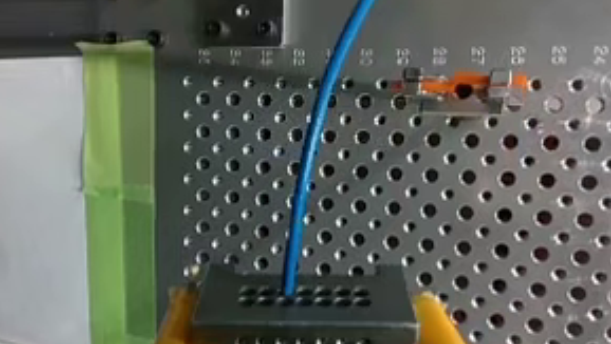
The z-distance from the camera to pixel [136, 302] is 42 cm.
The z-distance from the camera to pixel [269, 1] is 37 cm.
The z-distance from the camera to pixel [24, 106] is 43 cm.
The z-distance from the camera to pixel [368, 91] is 37 cm.
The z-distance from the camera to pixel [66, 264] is 43 cm.
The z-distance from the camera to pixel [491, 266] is 35 cm.
